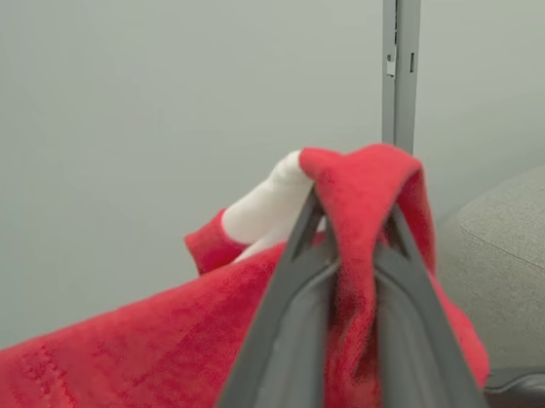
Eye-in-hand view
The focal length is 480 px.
From the camera, the surface at x=173, y=254 is more distant than the surface at x=69, y=147 by 11.8 cm.
The depth at the surface at x=126, y=199 is 62.9 cm.
Straight-line distance, the surface at x=194, y=48 to the surface at x=276, y=37: 11.8 cm.
A string stretched from the surface at x=87, y=144 to the surface at x=86, y=291 would measure 19.6 cm.
The distance between the lens and the surface at x=276, y=37 is 64.2 cm.
The vector from the surface at x=126, y=199 to the surface at x=69, y=147 has a length of 9.5 cm.
In this image, the depth of the surface at x=87, y=144 is roughly 58.0 cm.
